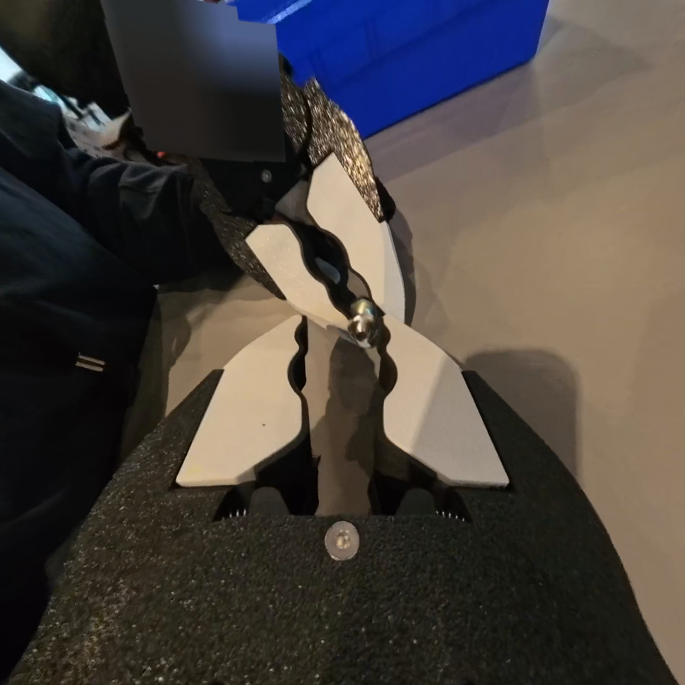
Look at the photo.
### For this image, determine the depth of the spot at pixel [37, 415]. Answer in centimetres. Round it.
Close to 16 centimetres.

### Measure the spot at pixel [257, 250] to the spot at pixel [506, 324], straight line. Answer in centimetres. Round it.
About 14 centimetres.

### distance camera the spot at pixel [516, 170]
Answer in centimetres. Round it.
It's roughly 20 centimetres from the lens.

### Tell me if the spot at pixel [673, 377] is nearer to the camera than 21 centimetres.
Yes

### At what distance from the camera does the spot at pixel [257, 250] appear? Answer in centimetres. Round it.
Approximately 16 centimetres.

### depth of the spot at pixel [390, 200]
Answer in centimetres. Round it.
About 17 centimetres from the camera.

